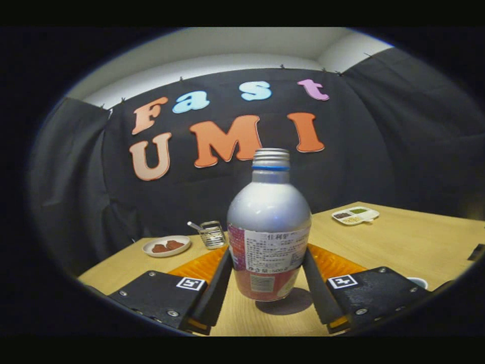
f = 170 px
Looking at the picture, what's the actual width of the bottle? Measure in centimetres. Roughly is fine.
Answer: 6
nearer the camera? the small white plate or the orange ribbed coaster
Answer: orange ribbed coaster
The bottle and the white divided dish: which is further from the camera?
Answer: white divided dish
